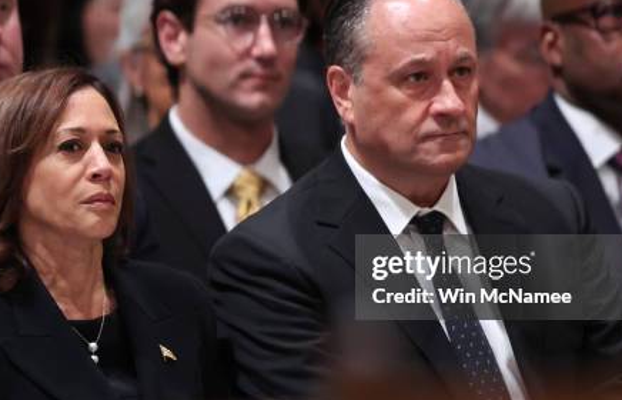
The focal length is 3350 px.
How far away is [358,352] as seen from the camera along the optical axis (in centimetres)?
338

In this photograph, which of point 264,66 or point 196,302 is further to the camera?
point 264,66

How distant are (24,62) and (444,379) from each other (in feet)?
11.7

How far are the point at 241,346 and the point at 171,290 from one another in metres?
0.20

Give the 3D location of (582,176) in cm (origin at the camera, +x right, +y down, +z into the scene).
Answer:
(78, -7, 961)

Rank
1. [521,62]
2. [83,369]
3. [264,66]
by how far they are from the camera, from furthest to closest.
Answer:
[521,62] → [264,66] → [83,369]

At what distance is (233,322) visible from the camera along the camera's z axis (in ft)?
25.0

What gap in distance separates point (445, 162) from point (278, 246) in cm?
43

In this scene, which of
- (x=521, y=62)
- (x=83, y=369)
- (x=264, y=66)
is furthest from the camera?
(x=521, y=62)

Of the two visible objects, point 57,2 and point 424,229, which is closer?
point 424,229

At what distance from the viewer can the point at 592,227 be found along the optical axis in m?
8.34

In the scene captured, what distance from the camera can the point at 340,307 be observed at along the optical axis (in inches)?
282

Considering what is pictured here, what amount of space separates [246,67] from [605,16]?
107 centimetres

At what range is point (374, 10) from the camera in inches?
302

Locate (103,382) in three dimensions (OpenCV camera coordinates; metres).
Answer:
(-0.43, 0.38, 7.01)

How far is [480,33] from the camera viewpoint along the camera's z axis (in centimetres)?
1122

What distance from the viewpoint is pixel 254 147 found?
377 inches

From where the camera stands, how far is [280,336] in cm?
734

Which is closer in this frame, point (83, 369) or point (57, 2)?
point (83, 369)

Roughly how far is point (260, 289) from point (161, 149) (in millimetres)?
2021

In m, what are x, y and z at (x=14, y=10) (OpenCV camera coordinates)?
(-0.80, -0.51, 9.08)

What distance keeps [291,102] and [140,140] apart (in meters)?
1.54

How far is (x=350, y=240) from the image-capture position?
24.5ft
